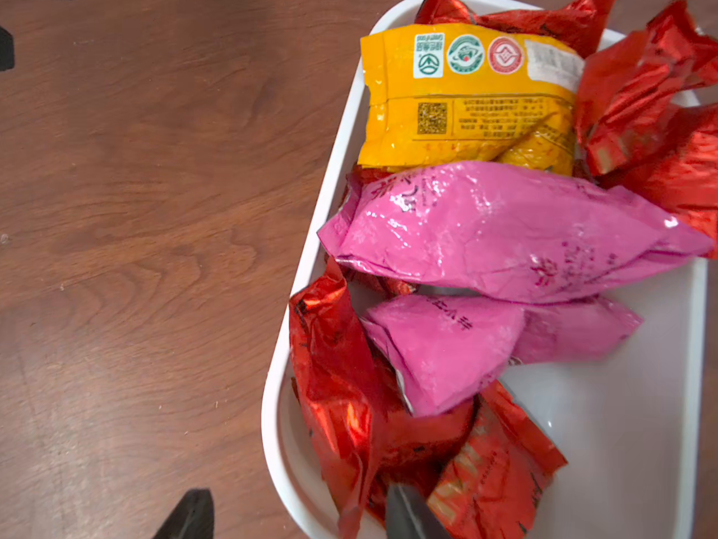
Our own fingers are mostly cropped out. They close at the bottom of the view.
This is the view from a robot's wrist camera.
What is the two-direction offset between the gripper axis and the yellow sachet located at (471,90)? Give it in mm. You'd move 69 millimeters to the right and 90 millimeters up.
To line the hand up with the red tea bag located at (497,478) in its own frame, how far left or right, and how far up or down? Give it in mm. The sideways and vertical offset from the gripper's axis to the red tea bag located at (497,478) is 78 millimeters to the right and 44 millimeters down.
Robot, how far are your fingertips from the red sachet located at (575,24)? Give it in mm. My estimate: 217 millimeters.
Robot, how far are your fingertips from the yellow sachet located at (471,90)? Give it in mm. My estimate: 164 millimeters.
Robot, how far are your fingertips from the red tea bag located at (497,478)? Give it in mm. My estimate: 101 millimeters.
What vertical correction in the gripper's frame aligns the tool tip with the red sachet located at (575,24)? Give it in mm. For the arm to point straight at the red sachet located at (575,24), its up/down shift in the gripper frame is 114 millimeters up.
